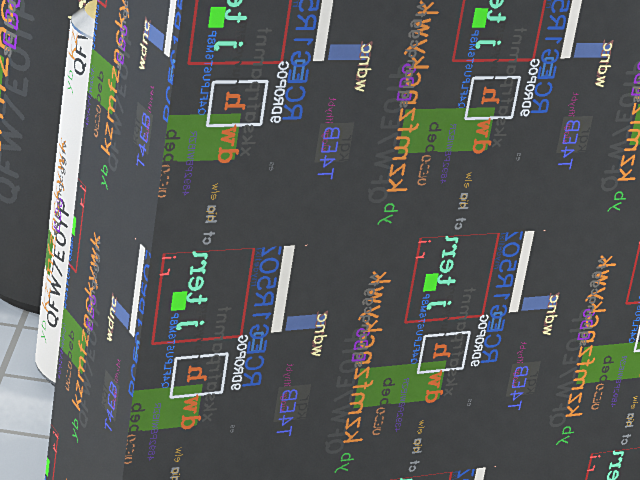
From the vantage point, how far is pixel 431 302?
567 mm

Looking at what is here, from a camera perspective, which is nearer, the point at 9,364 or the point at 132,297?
the point at 132,297

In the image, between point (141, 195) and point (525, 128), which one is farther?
point (525, 128)

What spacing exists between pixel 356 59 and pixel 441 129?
0.122 ft

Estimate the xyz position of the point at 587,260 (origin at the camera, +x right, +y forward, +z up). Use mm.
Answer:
(80, 588, -6)

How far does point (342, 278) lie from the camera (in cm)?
54.8

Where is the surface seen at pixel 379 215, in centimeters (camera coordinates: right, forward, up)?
(1.7, 54.5, 0.7)

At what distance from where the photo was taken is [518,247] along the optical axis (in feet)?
1.88

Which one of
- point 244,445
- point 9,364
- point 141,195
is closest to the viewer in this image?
point 141,195

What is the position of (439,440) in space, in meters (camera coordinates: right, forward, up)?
(0.036, 0.590, -0.060)

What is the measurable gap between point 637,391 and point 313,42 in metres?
0.18

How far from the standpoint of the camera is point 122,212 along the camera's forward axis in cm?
53.1

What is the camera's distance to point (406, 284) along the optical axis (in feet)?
1.84

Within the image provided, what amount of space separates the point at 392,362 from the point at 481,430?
1.78 inches

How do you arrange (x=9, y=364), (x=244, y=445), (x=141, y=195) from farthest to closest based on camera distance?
(x=9, y=364) → (x=244, y=445) → (x=141, y=195)

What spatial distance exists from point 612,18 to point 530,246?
0.233 feet

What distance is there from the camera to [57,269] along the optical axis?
26.16 inches

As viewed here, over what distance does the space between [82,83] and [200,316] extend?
136 millimetres

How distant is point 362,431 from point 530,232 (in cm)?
7.6

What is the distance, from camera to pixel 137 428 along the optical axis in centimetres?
53.6

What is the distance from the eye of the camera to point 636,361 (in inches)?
24.22

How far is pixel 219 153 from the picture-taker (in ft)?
1.68
